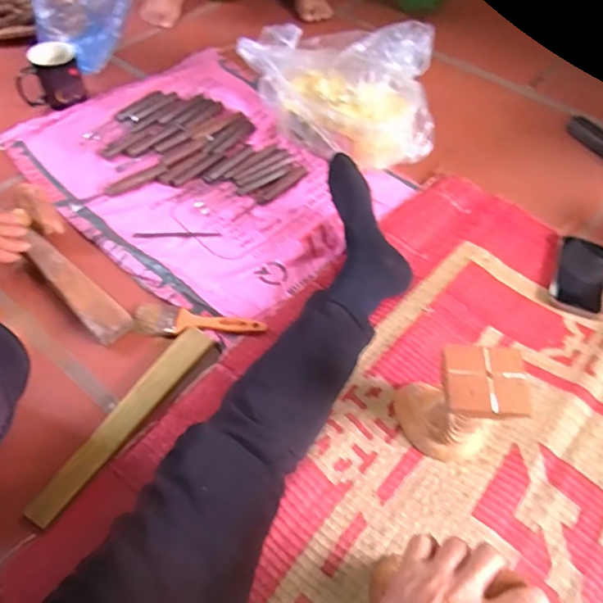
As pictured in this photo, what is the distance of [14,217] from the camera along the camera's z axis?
0.723 meters

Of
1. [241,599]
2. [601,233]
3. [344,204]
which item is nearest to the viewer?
[241,599]

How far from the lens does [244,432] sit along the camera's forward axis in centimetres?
52.0

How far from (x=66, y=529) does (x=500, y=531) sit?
1.525ft

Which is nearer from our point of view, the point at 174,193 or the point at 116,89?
the point at 174,193

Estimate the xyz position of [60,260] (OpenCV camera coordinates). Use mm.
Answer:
(-343, -59, 748)

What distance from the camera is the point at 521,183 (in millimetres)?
894

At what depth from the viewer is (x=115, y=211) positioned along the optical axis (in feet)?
2.765

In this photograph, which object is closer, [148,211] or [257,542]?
[257,542]

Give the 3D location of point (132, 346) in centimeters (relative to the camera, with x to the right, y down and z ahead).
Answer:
(-22.4, 5.9, 69.8)

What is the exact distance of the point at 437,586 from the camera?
37.5 cm

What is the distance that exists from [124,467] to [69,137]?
0.620 m

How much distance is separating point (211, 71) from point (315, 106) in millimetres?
309

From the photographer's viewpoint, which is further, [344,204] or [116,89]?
[116,89]

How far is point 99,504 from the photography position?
57.5 centimetres

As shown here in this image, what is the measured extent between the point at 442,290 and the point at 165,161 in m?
0.505

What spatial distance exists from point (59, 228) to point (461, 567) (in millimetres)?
692

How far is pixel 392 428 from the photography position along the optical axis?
0.641m

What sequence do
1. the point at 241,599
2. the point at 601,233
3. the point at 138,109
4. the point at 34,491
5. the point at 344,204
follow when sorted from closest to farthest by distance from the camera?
the point at 241,599
the point at 34,491
the point at 344,204
the point at 601,233
the point at 138,109

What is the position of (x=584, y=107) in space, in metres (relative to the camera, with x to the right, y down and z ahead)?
(0.571, -0.391, 1.062)

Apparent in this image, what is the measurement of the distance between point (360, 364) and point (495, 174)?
1.481ft

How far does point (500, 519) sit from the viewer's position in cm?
58.0

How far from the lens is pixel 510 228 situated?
2.737 ft
